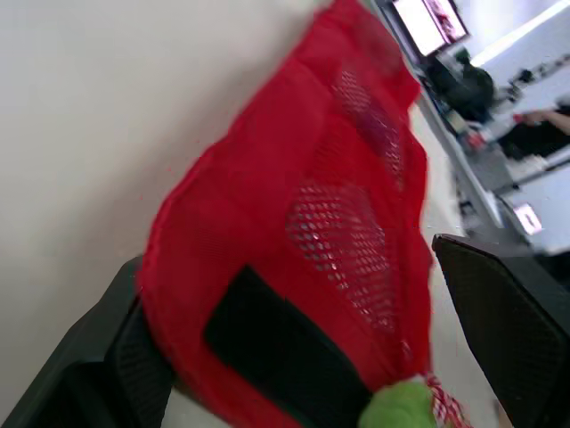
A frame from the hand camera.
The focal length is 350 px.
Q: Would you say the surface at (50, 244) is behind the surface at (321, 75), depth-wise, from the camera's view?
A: No
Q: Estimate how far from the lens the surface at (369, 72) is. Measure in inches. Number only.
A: 9.1
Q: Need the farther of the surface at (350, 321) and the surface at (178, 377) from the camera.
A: surface at (350, 321)
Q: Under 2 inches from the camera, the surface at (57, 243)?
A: No
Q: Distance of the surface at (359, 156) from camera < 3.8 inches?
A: No
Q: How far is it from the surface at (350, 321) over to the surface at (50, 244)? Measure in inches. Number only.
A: 3.7
